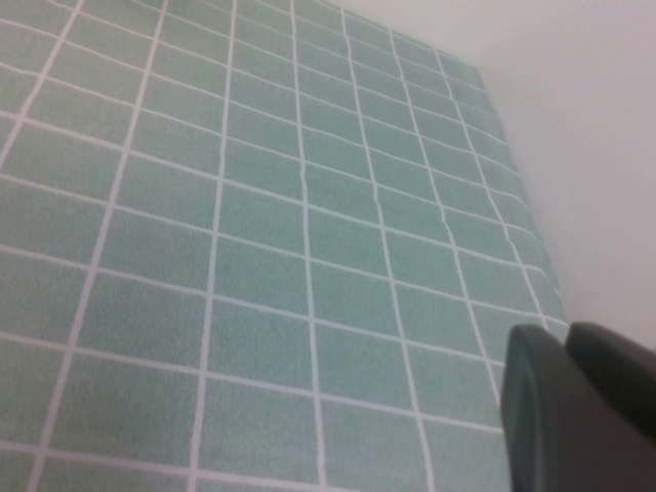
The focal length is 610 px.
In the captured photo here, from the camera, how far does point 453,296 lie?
0.352m

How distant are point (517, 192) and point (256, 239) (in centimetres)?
26.9

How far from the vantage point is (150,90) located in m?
0.347

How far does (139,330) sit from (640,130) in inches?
16.96

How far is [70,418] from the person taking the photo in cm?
20.3

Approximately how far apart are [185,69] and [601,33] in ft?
1.163

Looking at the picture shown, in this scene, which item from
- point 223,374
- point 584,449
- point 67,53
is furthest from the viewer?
point 67,53

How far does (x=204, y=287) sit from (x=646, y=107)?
1.312 ft

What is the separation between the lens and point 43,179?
0.265 m

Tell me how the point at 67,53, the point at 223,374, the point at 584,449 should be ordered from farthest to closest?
the point at 67,53, the point at 223,374, the point at 584,449

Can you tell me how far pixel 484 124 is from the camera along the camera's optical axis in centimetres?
56.5

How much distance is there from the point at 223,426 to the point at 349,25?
445 millimetres

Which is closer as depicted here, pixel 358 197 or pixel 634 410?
pixel 634 410

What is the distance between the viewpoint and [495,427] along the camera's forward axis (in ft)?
0.967

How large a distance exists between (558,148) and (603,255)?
10.3 cm

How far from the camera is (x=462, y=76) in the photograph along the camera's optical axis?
2.015 ft

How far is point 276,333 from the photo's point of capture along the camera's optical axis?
270 mm

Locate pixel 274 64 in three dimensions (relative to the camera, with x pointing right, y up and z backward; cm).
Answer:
(-3.3, 13.7, -44.8)

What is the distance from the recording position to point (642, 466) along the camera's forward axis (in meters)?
0.069

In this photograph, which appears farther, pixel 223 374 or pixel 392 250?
pixel 392 250

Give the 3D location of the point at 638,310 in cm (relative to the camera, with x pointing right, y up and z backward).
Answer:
(25.7, -4.6, -50.1)

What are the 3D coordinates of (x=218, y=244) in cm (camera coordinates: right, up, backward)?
(-4.7, 0.4, -29.0)
